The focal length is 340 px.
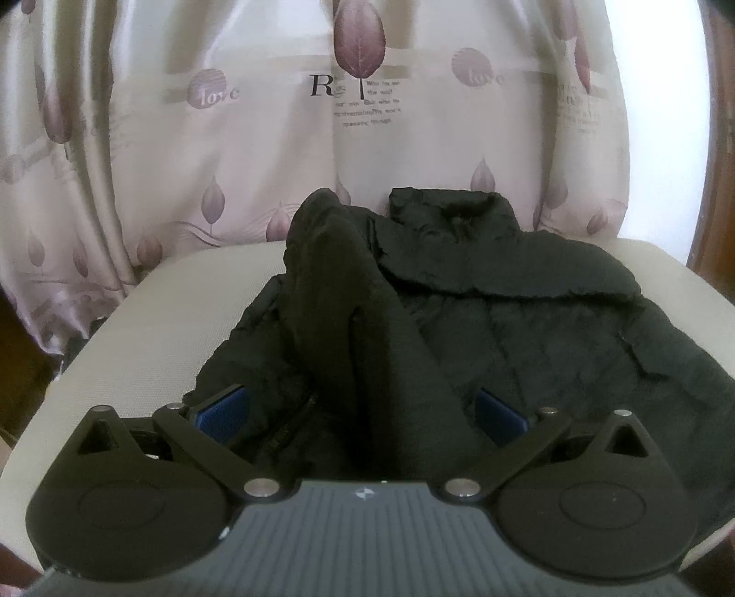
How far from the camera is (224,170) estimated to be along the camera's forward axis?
0.561m

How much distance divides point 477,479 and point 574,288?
16.19 inches

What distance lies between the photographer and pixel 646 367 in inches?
10.48

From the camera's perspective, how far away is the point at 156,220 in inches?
21.86

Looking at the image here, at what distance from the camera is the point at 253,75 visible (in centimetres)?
46.8

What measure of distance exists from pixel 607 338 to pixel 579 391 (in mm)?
109

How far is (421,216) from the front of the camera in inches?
22.38

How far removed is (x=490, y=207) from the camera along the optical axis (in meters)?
0.597

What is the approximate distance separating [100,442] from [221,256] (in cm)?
57.6

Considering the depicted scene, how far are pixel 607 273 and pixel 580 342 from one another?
17.7cm

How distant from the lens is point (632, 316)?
0.352m

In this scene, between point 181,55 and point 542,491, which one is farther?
point 181,55

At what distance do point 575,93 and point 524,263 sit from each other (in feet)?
1.156

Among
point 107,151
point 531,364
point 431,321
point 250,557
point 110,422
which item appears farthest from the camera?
point 107,151

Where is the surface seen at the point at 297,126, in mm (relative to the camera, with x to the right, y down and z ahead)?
(-117, -314, 529)

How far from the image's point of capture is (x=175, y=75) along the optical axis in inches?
16.66

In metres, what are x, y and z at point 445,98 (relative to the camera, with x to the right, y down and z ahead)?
(0.140, -0.364, 0.506)

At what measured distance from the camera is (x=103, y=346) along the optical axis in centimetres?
37.6

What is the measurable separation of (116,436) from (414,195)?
0.587m

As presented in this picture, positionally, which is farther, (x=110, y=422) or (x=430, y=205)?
(x=430, y=205)

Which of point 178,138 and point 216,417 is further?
point 178,138

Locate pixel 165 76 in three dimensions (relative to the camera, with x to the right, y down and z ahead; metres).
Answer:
(-0.346, -0.399, 0.414)

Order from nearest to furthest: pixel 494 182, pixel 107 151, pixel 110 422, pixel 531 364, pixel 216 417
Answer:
pixel 110 422
pixel 216 417
pixel 531 364
pixel 107 151
pixel 494 182
